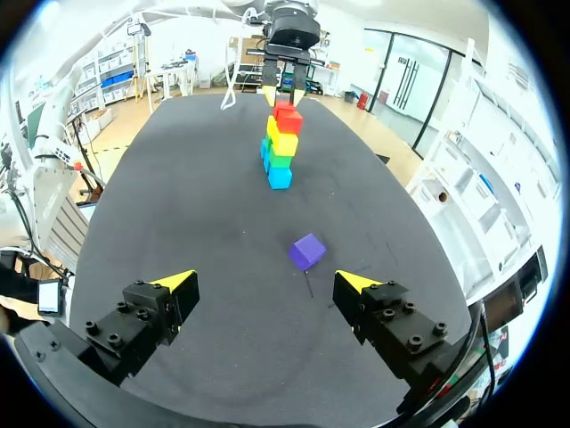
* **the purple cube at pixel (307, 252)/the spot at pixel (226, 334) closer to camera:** The spot at pixel (226, 334).
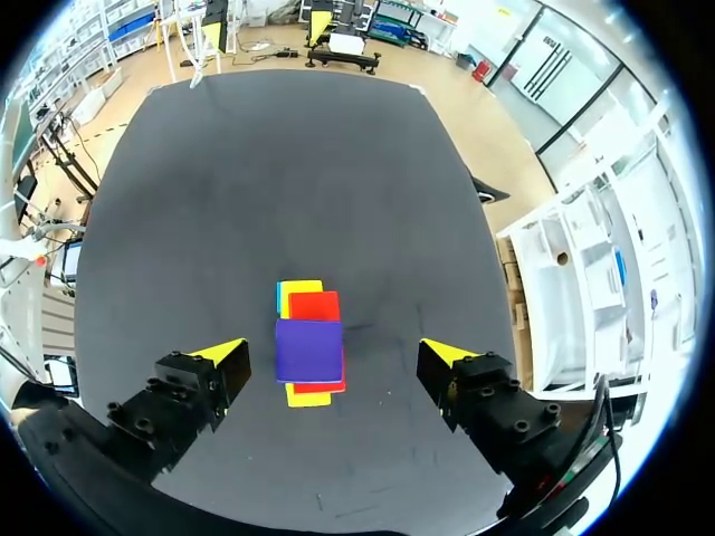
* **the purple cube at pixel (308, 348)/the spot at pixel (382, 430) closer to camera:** The purple cube at pixel (308, 348).
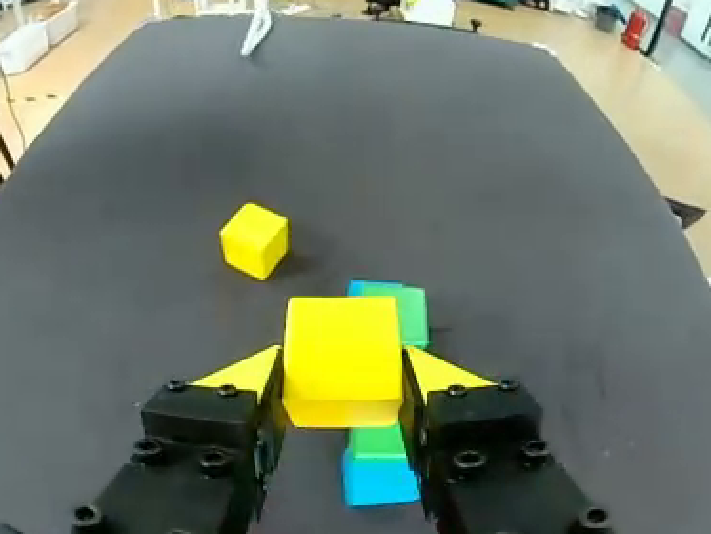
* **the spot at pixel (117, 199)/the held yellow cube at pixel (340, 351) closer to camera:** The held yellow cube at pixel (340, 351).
